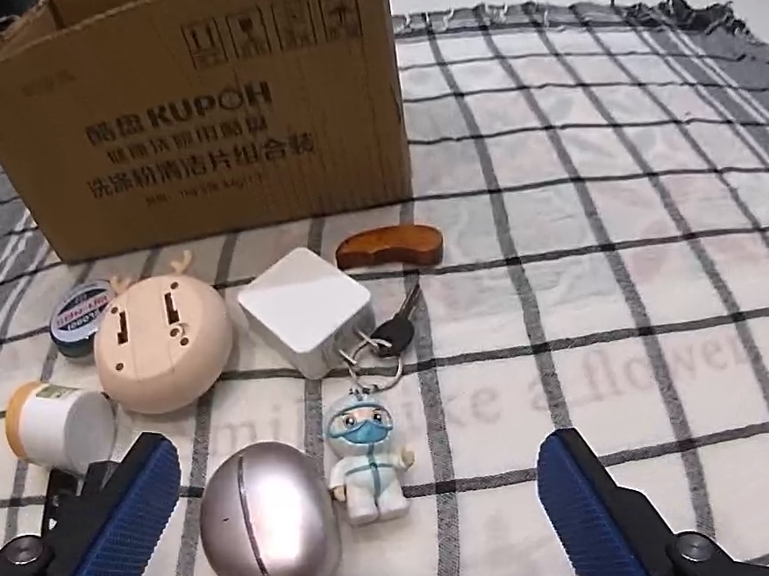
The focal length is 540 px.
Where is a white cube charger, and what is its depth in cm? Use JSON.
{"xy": [305, 321], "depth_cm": 23.7}
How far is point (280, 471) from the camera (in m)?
0.185
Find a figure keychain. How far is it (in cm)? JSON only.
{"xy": [368, 461], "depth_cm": 19.2}
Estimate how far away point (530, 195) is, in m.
0.301
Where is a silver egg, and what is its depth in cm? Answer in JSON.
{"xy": [272, 522], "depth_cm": 17.1}
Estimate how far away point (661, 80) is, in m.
0.377
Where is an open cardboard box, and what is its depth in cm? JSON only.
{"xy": [209, 110], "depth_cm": 25.1}
